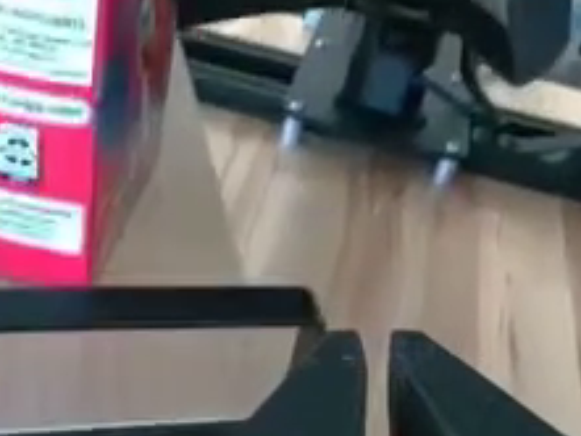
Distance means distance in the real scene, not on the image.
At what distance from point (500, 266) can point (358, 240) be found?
8.7 cm

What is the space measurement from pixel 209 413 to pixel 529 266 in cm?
36.1

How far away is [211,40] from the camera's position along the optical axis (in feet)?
2.093

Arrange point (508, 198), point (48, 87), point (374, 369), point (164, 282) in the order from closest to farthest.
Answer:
point (48, 87) < point (164, 282) < point (374, 369) < point (508, 198)

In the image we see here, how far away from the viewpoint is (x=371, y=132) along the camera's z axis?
57.7 cm

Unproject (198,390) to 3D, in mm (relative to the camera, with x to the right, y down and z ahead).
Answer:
(-21, 39, 194)

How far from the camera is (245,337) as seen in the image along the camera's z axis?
210mm

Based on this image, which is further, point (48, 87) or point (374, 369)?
point (374, 369)

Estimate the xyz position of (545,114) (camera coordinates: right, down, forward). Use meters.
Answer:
(0.200, -0.081, 0.662)

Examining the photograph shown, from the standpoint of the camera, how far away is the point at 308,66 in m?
0.613

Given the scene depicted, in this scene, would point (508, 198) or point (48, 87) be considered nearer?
point (48, 87)

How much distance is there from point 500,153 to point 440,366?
505 mm

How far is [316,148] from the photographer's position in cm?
57.6

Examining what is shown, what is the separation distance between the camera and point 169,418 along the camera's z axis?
186mm

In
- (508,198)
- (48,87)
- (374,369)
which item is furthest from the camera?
(508,198)

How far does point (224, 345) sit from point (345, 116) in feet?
1.277

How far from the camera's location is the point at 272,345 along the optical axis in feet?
0.687

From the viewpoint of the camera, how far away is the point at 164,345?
0.202 m

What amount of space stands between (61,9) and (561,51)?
13.2cm

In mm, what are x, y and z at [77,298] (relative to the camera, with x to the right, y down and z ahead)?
(-40, 15, 161)

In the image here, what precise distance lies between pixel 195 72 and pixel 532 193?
0.249 metres

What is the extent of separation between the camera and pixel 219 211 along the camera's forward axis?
0.819ft

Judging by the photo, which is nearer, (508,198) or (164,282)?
(164,282)
